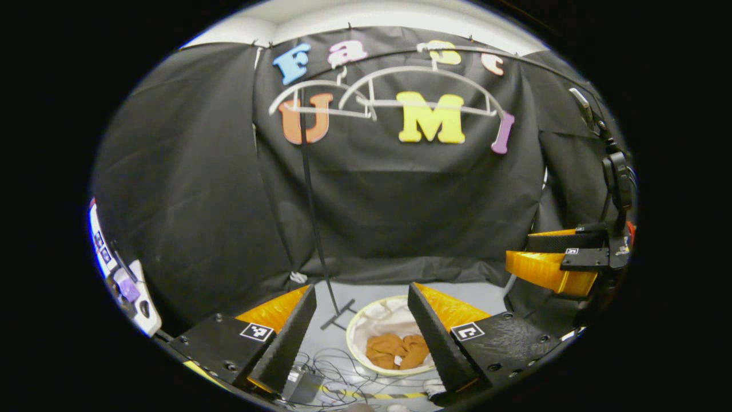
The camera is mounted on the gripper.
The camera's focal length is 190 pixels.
Tell me the distance from the viewpoint to the spot at pixel (404, 286).
(A) 576 millimeters
(B) 1197 millimeters
B

Which is the far one, the spot at pixel (513, 214) or the spot at pixel (275, 84)?
(A) the spot at pixel (513, 214)
(B) the spot at pixel (275, 84)
A

does the spot at pixel (383, 196) sit further than 600 millimeters away from the lens
(A) No
(B) Yes
B

Please give distance of the spot at pixel (429, 245) from the spot at pixel (383, 196).
(A) 317 millimeters
(B) 485 millimeters
B

